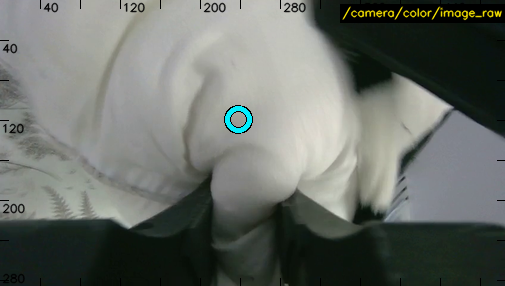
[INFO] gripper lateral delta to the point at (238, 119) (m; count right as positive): -0.004
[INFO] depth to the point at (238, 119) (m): 0.101
